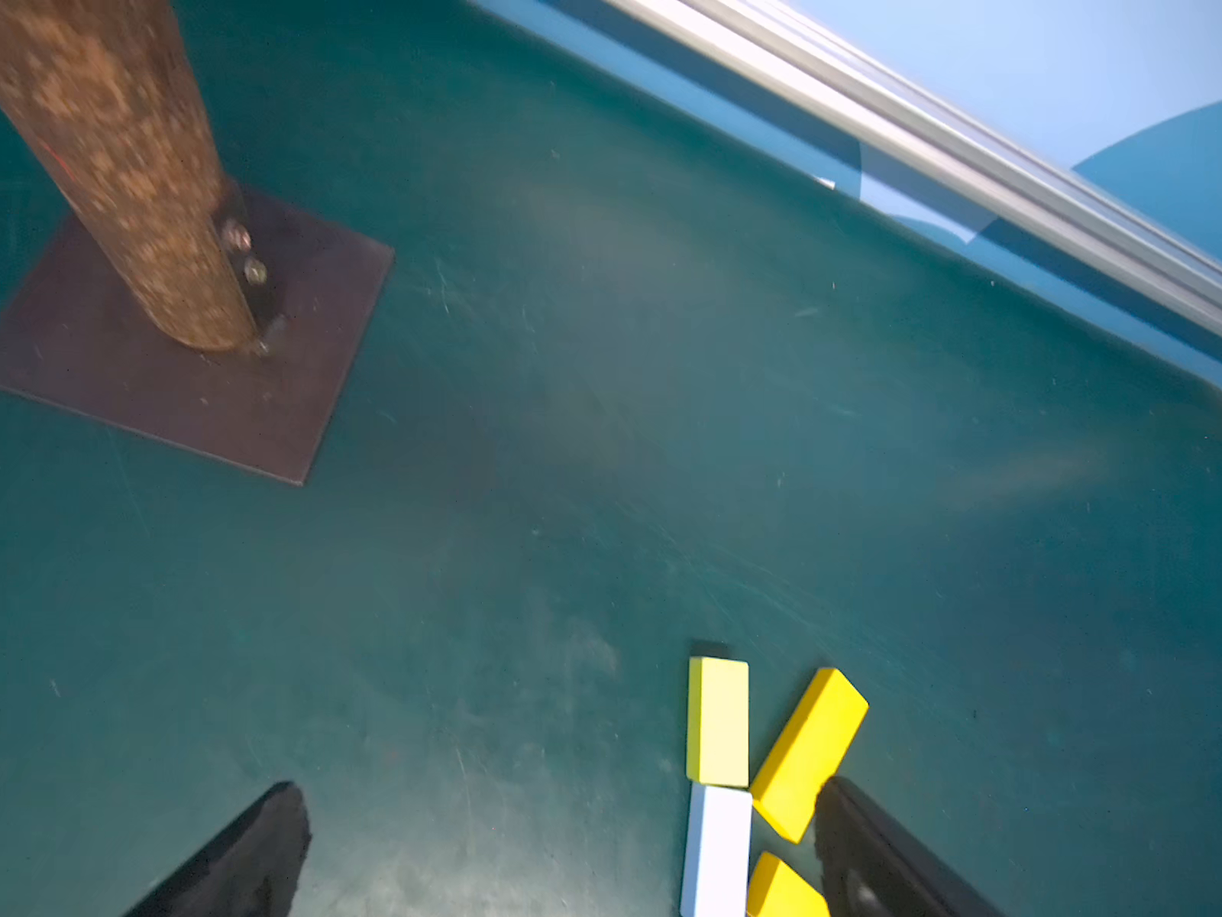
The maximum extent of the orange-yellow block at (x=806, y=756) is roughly 87 millimeters.
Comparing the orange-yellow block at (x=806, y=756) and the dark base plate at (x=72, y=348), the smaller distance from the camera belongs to the dark base plate.
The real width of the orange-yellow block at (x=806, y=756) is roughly 35 millimeters.
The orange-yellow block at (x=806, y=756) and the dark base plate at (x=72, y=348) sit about 410 millimeters from each other.
